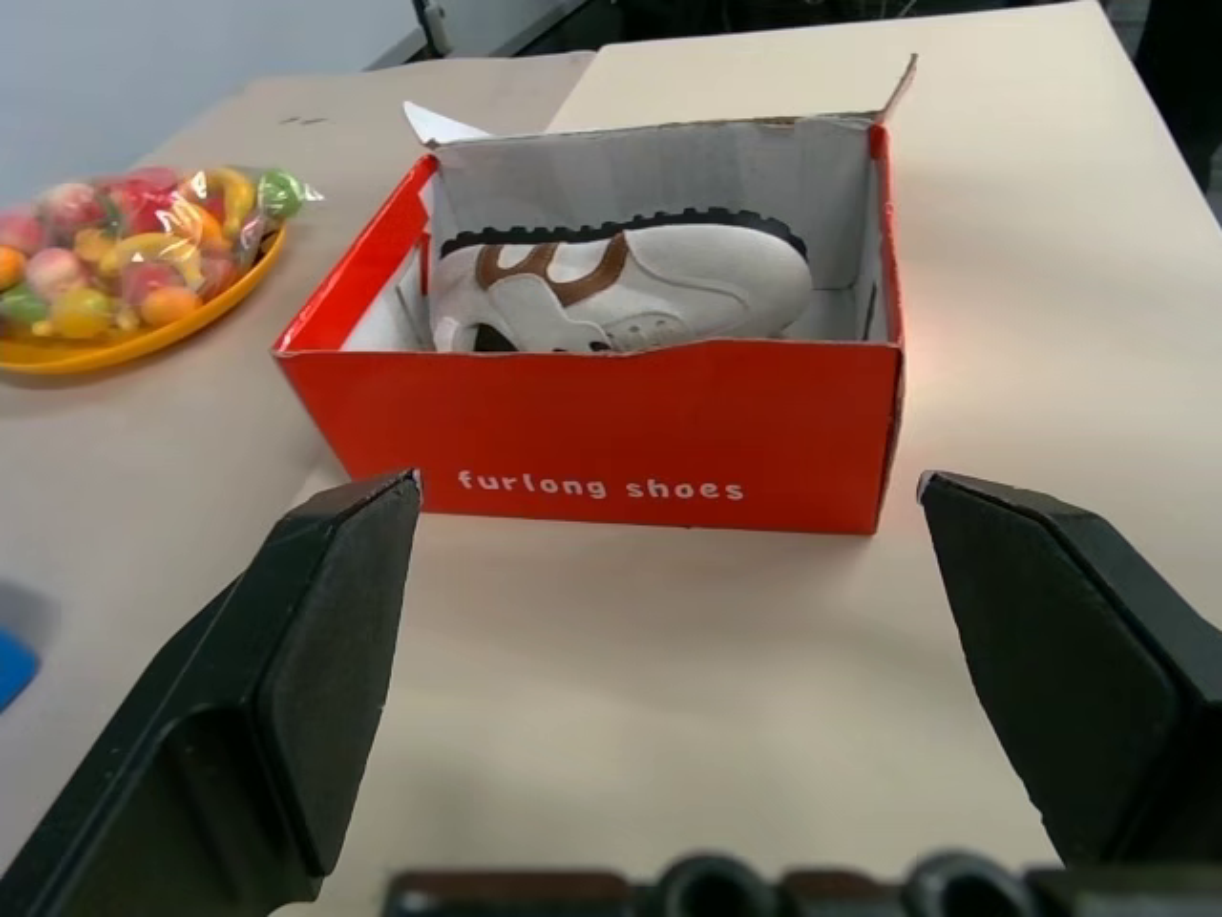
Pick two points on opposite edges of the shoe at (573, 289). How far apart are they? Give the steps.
Physical size ~ 14.5 cm
Edge pixels: (429, 304), (805, 267)
Apparent size = sqrt((805 - 429)**2 + (304 - 267)**2) = 378 px
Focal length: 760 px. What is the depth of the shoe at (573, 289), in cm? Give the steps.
Distance from the camera = focal length * physical size / apparent size = 760 * 14.5 / 378 = 29.2 cm
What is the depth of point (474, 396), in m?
0.234
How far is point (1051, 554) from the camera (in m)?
0.074
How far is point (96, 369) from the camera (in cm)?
40.5
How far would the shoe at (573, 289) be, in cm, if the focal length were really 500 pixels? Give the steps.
Distance from the camera = focal length * physical size / apparent size = 500 * 14.5 / 378 = 19.2 cm
